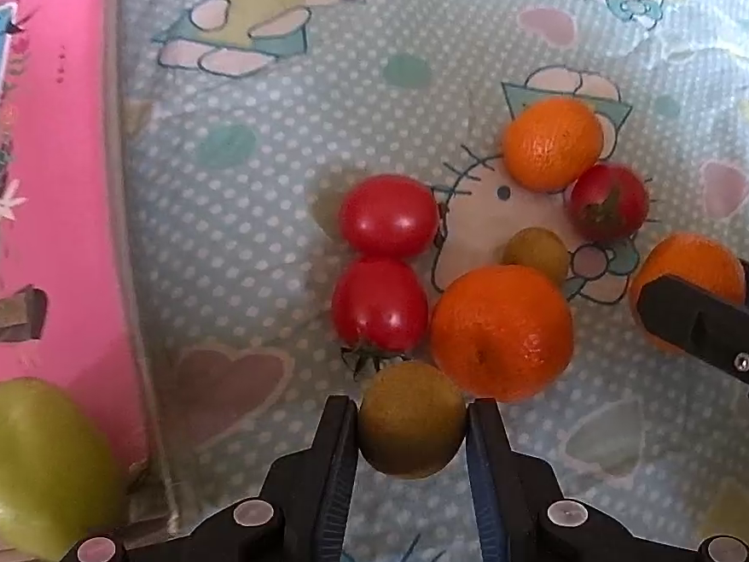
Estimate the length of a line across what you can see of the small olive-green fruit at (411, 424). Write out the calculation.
Actual size ≈ 2.7 cm
Endpoints: (406, 478), (418, 361)
Size in the image = √((418 − 406)² + (478 − 361)²) = 118 px
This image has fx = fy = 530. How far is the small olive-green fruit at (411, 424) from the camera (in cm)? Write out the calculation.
Distance = focal length × actual size ÷ size in the image = 530 × 2.7 ÷ 118 = 12.1 cm
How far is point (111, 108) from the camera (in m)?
0.160
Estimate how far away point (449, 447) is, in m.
0.114
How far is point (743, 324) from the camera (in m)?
0.121
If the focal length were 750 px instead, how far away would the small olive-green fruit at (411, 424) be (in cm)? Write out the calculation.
Distance = focal length × actual size ÷ size in the image = 750 × 2.7 ÷ 118 = 17.2 cm
